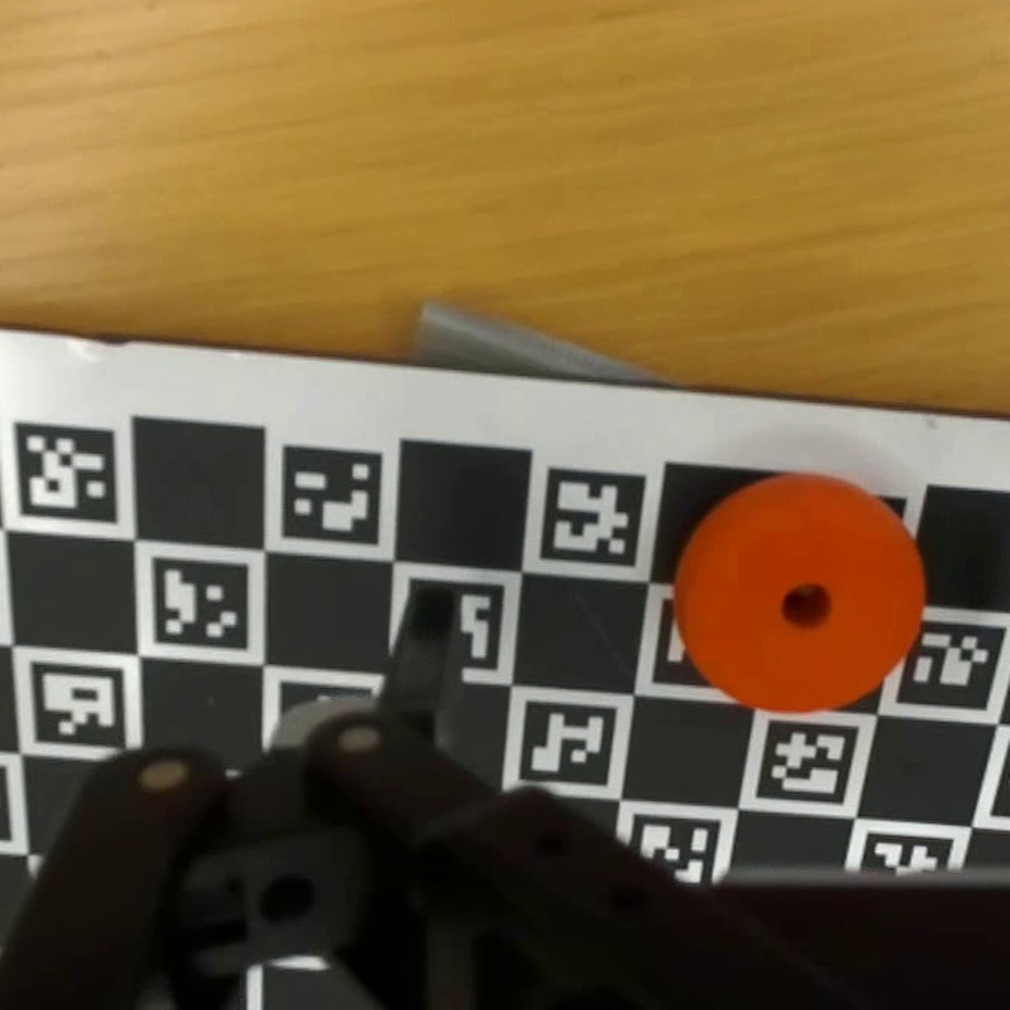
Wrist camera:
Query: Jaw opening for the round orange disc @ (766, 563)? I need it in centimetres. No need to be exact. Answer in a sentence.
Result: To grasp the round orange disc @ (766, 563), the gripper must open about 4 centimetres.
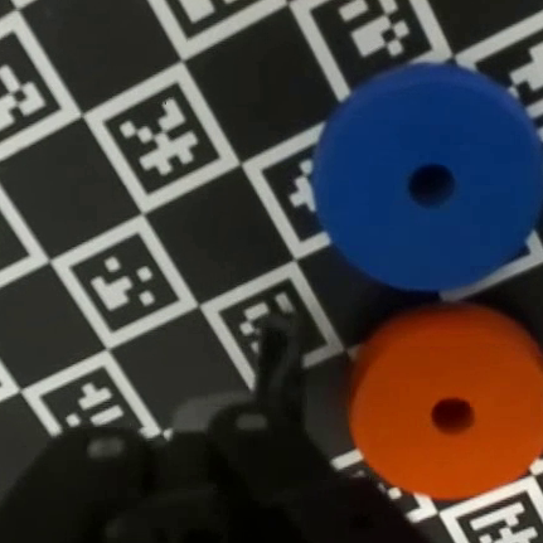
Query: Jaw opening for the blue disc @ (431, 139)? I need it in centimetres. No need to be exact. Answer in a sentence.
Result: To grasp the blue disc @ (431, 139), the gripper must open about 4 centimetres.
